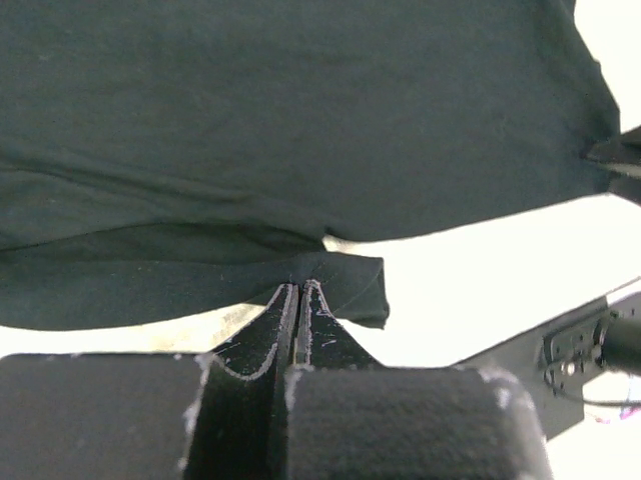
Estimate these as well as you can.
The distance between the lens and the surface at (176, 326) is twenty-six centimetres.
The distance between the lens and the surface at (569, 75) is forty-one centimetres.
The distance between the lens and the surface at (560, 253) is forty-two centimetres.
The distance between the lens and the surface at (169, 203) is twenty-five centimetres.
The distance between the lens and the surface at (139, 16) is twenty-four centimetres.
